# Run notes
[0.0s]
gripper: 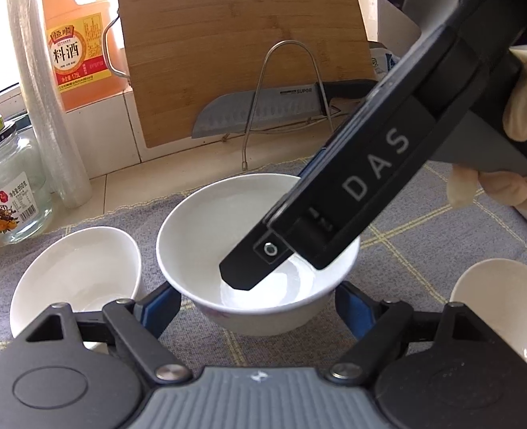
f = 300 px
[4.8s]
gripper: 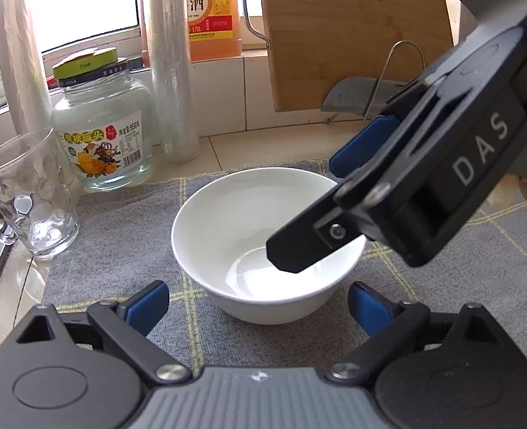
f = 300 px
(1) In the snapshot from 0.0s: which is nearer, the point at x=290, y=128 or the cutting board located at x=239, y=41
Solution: The cutting board located at x=239, y=41
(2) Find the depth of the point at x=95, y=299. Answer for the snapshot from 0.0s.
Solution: 20.7cm
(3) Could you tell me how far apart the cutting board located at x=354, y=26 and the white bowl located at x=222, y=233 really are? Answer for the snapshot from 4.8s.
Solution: 31.4cm
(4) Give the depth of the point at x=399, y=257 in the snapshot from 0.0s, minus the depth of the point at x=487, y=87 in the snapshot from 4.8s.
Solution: 18.8cm
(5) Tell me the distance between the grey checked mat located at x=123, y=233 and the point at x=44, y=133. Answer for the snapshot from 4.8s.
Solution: 12.0cm
